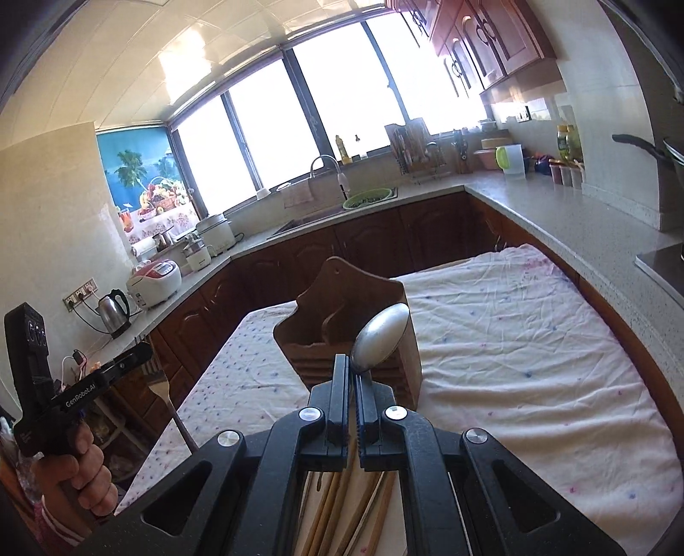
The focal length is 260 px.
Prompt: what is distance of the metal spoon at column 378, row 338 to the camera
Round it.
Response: 4 in

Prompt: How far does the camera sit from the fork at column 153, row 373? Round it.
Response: 8 in

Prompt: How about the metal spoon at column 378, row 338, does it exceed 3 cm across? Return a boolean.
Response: False

